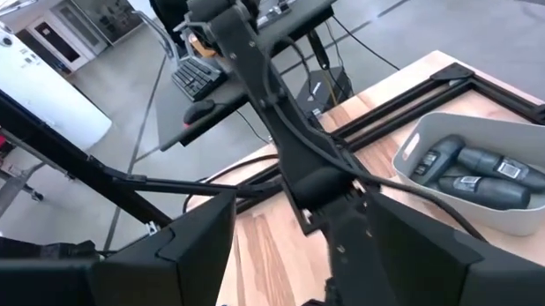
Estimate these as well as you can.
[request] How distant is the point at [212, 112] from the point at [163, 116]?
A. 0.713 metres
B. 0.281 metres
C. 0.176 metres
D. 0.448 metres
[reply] B
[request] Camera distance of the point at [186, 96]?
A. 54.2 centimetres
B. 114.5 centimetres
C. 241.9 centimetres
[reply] B
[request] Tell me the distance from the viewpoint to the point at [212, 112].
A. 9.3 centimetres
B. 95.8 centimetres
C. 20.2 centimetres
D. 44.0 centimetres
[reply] B
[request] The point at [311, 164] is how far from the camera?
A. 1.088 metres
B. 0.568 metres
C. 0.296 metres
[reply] C
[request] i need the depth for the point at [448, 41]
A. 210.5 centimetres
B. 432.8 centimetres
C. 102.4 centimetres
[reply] A
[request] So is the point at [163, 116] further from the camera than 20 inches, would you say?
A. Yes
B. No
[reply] A
